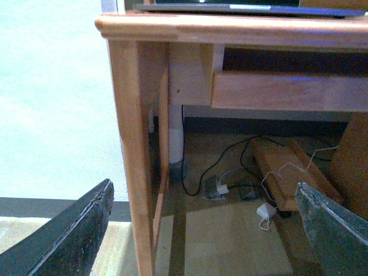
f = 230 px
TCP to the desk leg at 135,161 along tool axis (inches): 9.6
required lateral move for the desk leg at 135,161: left
